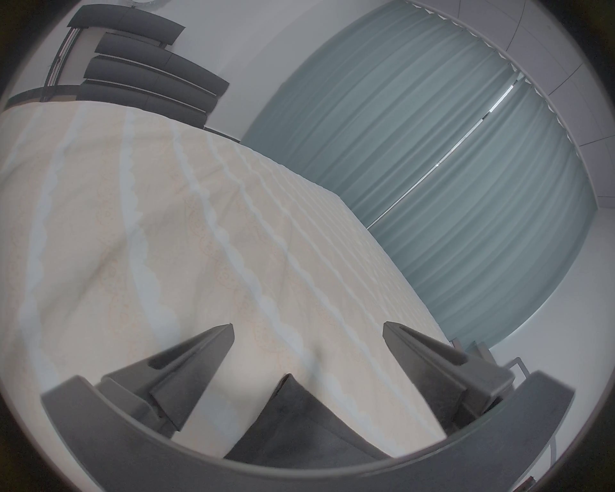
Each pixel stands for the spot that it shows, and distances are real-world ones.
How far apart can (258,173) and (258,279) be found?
257mm

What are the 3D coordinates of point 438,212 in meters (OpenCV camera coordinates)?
(0.977, -0.249, 1.006)

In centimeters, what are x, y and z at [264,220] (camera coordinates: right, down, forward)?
(-5.6, -3.5, 21.9)

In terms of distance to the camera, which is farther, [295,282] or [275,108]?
[275,108]

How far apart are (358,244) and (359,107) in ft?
4.367

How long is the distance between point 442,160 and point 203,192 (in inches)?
58.50

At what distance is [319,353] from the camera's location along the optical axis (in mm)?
132

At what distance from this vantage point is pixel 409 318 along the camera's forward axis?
404mm

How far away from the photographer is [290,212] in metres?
0.301

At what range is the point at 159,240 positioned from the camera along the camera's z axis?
0.317ft

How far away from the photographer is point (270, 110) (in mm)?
1471

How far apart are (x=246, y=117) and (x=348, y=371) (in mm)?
2171

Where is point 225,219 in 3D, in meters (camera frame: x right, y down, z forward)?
(-0.085, -0.029, 0.166)

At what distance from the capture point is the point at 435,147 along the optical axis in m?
0.931

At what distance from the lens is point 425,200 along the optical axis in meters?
1.039

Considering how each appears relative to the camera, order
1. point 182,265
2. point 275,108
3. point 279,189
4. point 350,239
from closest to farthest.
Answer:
point 182,265 < point 279,189 < point 350,239 < point 275,108

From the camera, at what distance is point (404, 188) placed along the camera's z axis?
1.093 m

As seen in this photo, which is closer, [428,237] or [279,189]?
[279,189]

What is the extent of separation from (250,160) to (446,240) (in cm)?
135.4

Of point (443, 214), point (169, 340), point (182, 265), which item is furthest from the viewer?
point (443, 214)

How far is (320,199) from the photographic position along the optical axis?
0.574 metres

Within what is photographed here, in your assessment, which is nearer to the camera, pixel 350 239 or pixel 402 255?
pixel 350 239

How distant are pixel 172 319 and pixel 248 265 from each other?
0.263 ft
